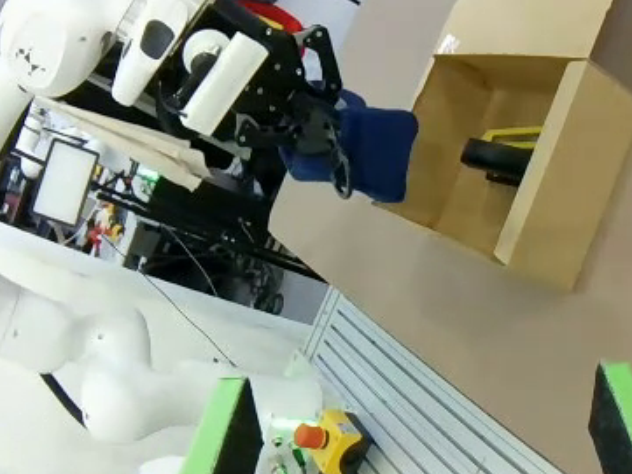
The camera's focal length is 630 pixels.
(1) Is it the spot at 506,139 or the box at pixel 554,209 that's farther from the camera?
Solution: The spot at 506,139
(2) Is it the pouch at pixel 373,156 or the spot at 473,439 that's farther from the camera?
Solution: The spot at 473,439
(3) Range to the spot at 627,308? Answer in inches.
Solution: 18.0 inches
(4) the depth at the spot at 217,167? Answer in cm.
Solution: 222.2 centimetres
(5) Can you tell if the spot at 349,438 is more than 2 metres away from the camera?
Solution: Nope
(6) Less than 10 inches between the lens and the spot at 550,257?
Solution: Nope
